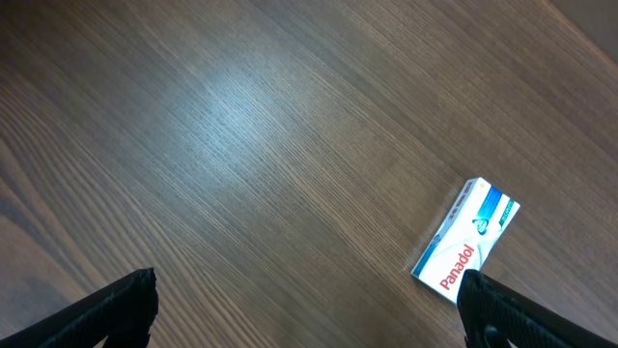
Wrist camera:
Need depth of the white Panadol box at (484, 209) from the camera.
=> 309 millimetres
